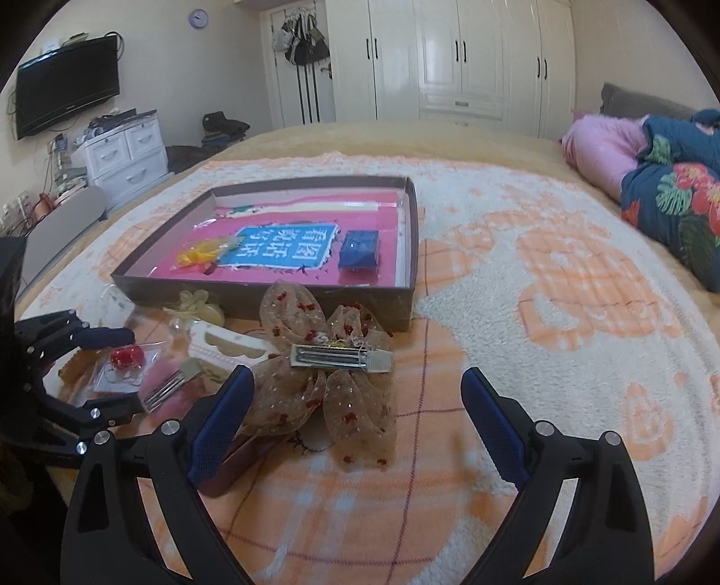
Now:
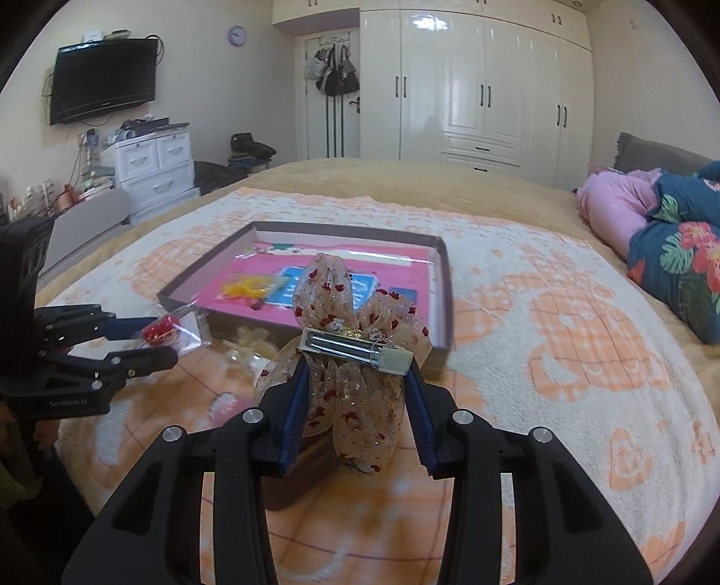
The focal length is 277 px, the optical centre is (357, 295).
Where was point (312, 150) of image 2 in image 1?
[286, 120]
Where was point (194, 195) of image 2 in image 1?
[169, 179]
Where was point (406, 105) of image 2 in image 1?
[378, 66]
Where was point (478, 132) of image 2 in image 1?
[455, 88]
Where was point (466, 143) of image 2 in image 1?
[445, 99]
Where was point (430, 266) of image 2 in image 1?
[399, 209]
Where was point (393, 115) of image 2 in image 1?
[366, 77]
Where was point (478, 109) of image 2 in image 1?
[454, 65]
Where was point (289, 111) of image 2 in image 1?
[260, 85]
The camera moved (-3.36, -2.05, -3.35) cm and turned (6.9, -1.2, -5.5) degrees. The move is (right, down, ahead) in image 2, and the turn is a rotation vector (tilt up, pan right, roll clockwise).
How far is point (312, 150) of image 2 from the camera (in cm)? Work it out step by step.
Match in image 1: (286, 120)
Lens distortion: too large to triangulate
Depth by eye ≈ 312.7 cm
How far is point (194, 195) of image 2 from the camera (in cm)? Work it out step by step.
Match in image 1: (169, 179)
Lens distortion: too large to triangulate
Depth by eye ≈ 145.1 cm
